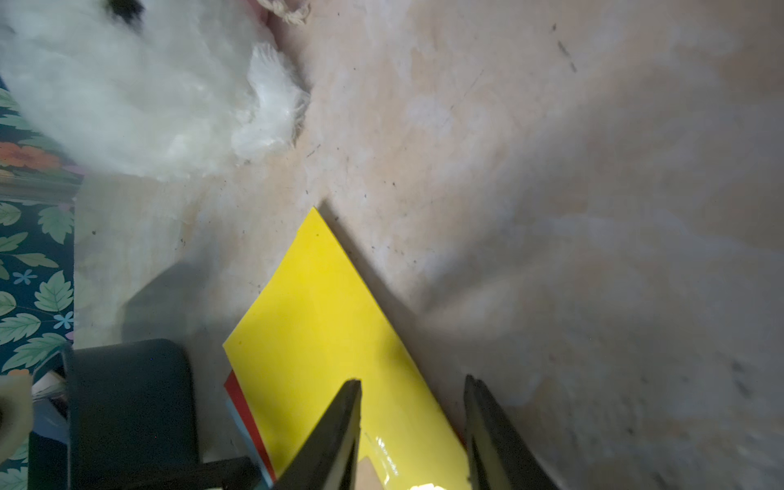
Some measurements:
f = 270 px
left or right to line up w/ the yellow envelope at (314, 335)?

left

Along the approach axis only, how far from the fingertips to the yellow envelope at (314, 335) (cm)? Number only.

4.3

